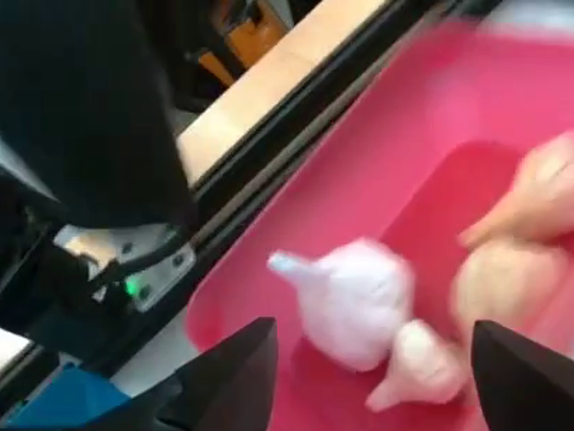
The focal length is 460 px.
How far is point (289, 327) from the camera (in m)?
0.227
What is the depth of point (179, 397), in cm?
6.6
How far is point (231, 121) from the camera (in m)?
0.391
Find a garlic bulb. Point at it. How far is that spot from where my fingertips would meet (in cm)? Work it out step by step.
Where the fingertips would meet: at (380, 333), depth ~ 10.9 cm
Garlic bulb: at (556, 197), depth ~ 17.7 cm
Forward = object depth - fingertip depth = 17.7 - 10.9 = 6.8 cm
Right of the fingertips ~ 7.5 cm
Down from the fingertips ~ -4.1 cm
Distance = sqrt(forward**2 + right**2 + down**2) = sqrt(6.8**2 + 7.5**2 + (-4.1)**2) = 10.9 cm
